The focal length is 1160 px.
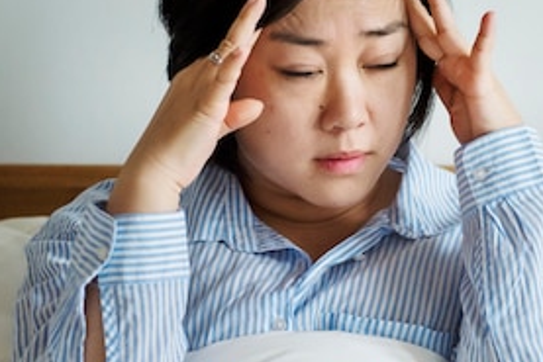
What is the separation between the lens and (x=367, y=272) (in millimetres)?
1130

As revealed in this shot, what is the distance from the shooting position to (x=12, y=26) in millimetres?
1617

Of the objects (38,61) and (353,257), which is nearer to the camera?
(353,257)

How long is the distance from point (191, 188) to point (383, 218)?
0.20 metres

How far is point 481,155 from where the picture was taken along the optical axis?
1.06 metres

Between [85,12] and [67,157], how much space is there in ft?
0.65

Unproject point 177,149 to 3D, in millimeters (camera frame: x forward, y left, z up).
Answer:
(1053, 83, 28)

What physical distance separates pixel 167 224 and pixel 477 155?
29 cm

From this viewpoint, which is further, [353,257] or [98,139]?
[98,139]

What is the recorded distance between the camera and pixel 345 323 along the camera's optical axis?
3.62 ft

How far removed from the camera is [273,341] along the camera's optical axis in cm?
103

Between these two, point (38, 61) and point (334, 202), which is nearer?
point (334, 202)

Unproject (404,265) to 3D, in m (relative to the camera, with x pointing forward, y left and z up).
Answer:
(1.13, -0.13, -0.08)

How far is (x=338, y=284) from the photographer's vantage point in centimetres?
113

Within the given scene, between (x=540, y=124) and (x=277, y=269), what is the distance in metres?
0.57

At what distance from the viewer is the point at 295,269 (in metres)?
1.15

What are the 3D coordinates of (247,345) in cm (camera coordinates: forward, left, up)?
(104, 2, -15)

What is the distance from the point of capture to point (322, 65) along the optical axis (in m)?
1.05

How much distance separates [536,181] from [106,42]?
74cm

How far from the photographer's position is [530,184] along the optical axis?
1058 mm

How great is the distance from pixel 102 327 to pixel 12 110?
68cm
